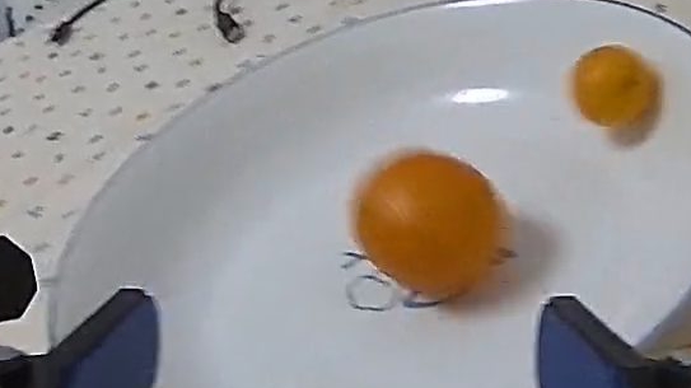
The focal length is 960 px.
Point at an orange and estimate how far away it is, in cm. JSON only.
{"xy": [425, 210], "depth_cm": 24.5}
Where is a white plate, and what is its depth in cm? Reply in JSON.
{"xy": [304, 370], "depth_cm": 25.4}
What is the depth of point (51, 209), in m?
0.390
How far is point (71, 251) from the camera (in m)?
0.281
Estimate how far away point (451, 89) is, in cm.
32.6
